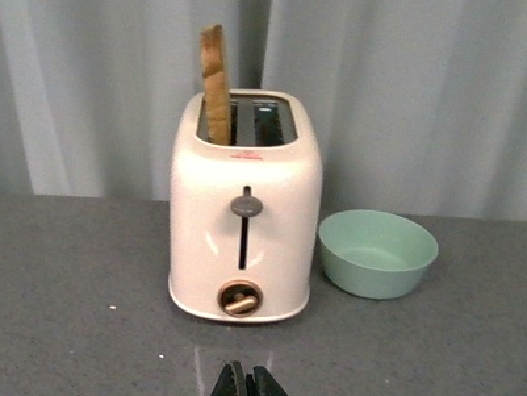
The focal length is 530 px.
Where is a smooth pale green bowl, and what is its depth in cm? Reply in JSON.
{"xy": [376, 253], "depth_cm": 59.9}
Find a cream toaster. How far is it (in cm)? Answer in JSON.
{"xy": [245, 196], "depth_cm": 40.0}
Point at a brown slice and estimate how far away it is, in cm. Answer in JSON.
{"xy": [213, 51], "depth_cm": 44.7}
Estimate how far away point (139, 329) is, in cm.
49.3
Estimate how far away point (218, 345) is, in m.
0.48
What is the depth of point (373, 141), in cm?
64.0
